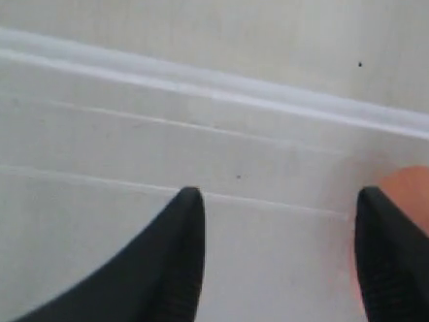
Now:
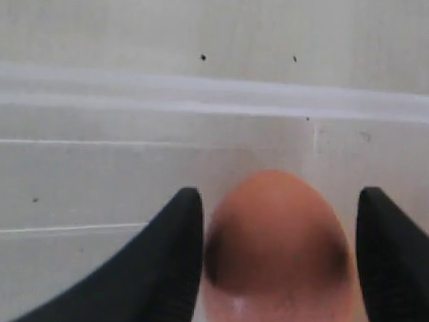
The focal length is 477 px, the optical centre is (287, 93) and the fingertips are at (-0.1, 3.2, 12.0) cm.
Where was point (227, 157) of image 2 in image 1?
[371, 166]
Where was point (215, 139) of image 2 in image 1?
[362, 149]
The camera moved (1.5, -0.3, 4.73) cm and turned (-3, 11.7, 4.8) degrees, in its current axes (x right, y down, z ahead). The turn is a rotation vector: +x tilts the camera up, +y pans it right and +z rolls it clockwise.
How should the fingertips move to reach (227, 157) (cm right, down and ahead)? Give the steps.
Match in image 1: (371, 166)
Lens distortion: small
With the camera's turn undone = (371, 166) rotated by (3, -11.7, -4.8) degrees = (277, 137)
Shift in x = 277 − 227 = 50 px
Pixels from centre = 277 − 287 = -10 px
Depth = (focal length × move right − pixels from centre × move ahead) / shift = (477 × 1.5 − (-10) × 4.73) / 50 = (715.5 − (-47.3)) / 50 = 762.8 / 50 = 15.3 cm
Right of the camera = (x − centre x) × depth / focal length = (227 − 287) × 15.3 / 477 = -1.9 cm
Down from the camera = (y − centre y) × depth / focal length = (157 − 93) × 15.3 / 477 = 2.1 cm
From the fingertips = (right, down, depth) − fingertips = (-1.9, 2.1, 15.3) − (-0.1, 3.2, 12.0) = (-1.8, -1.1, 3.3) cm
Is that point where the fingertips would close? no
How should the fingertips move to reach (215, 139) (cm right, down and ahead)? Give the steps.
Match in image 1: (362, 149)
Lens distortion: small
With the camera's turn undone = (362, 149) rotated by (3, -11.7, -4.8) degrees = (267, 121)
Shift in x = 267 − 215 = 52 px
Pixels from centre = 267 − 287 = -20 px
Depth = (focal length × move right − pixels from centre × move ahead) / shift = (477 × 1.5 − (-20) × 4.73) / 52 = (715.5 − (-94.6)) / 52 = 810.1 / 52 = 15.6 cm
Right of the camera = (x − centre x) × depth / focal length = (215 − 287) × 15.6 / 477 = -2.4 cm
Down from the camera = (y − centre y) × depth / focal length = (139 − 93) × 15.6 / 477 = 1.5 cm
From the fingertips = (right, down, depth) − fingertips = (-2.4, 1.5, 15.6) − (-0.1, 3.2, 12.0) = (-2.3, -1.7, 3.6) cm
Is that point where the fingertips would close? no
